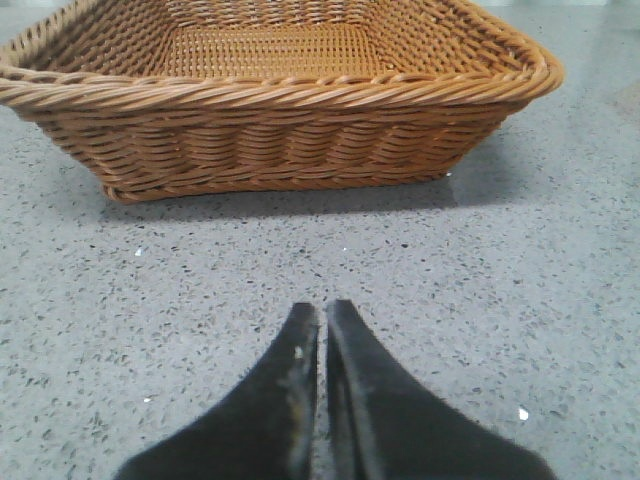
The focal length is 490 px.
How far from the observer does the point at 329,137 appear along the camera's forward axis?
210 millimetres

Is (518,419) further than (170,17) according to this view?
No

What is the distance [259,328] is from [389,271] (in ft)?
0.193

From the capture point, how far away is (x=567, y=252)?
8.42 inches

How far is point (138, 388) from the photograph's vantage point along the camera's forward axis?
0.508 feet

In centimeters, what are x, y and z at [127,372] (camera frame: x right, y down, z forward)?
(-6.2, 4.9, 15.9)

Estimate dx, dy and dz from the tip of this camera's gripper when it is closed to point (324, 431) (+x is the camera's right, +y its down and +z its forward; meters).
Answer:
(0.002, 0.029, 0.029)

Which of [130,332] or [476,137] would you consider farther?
[476,137]

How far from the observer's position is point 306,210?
0.235 m

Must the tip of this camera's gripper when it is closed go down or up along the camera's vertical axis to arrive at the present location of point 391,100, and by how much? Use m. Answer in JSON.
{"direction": "up", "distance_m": 0.079}

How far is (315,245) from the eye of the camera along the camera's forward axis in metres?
0.214

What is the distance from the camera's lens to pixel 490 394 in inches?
6.14

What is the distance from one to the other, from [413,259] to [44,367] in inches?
5.51

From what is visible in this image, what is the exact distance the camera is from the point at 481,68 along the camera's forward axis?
25.9cm

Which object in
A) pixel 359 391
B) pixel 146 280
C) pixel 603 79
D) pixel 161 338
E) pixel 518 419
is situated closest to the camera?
pixel 359 391

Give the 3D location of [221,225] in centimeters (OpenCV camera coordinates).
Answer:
(-4.5, 0.2, 22.4)

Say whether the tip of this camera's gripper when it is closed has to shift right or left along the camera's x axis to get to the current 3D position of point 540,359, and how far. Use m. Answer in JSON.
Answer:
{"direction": "right", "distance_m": 0.074}

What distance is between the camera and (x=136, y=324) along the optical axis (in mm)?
176

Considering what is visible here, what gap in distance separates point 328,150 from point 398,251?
0.178ft

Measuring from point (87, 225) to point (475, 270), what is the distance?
0.170m

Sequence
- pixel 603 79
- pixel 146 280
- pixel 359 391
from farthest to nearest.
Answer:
pixel 603 79 → pixel 146 280 → pixel 359 391

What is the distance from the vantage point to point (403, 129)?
212 millimetres

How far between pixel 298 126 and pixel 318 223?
4.9cm

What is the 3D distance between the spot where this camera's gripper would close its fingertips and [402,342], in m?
0.063

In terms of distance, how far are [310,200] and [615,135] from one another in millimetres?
206

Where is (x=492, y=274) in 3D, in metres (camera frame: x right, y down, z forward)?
(0.070, 0.022, 0.201)

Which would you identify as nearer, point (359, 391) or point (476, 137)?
point (359, 391)
